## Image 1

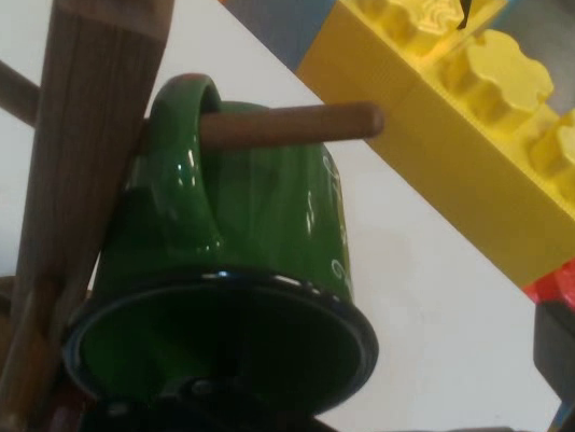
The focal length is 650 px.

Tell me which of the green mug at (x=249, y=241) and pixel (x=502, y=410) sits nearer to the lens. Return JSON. {"estimate": "green mug at (x=249, y=241)"}
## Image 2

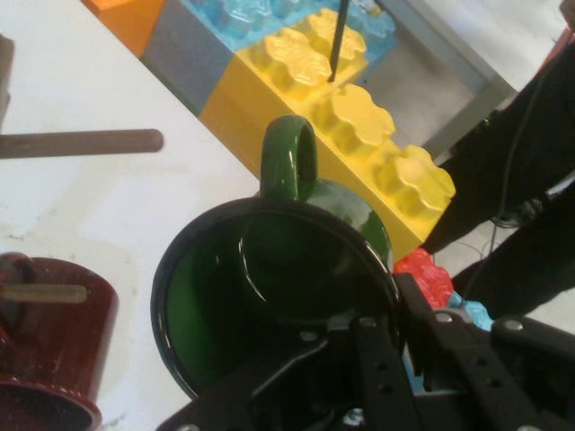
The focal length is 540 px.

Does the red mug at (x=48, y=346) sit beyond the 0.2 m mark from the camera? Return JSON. {"estimate": true}
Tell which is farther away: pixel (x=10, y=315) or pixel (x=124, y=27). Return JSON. {"estimate": "pixel (x=124, y=27)"}
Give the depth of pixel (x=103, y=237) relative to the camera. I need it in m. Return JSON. {"estimate_m": 0.505}
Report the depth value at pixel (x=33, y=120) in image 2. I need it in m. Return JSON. {"estimate_m": 0.531}
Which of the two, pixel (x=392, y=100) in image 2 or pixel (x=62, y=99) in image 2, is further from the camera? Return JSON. {"estimate": "pixel (x=392, y=100) in image 2"}
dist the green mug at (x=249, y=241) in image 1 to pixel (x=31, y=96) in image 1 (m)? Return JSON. {"estimate_m": 0.063}
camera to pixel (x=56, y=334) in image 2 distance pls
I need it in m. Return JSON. {"estimate_m": 0.316}
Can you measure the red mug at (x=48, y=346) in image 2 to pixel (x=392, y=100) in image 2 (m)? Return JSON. {"estimate_m": 1.773}
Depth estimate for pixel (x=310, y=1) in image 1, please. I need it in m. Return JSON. {"estimate_m": 0.842}
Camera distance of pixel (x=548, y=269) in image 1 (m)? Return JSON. {"estimate_m": 0.864}
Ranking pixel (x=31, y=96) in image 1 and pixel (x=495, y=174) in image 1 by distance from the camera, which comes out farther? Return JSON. {"estimate": "pixel (x=495, y=174) in image 1"}
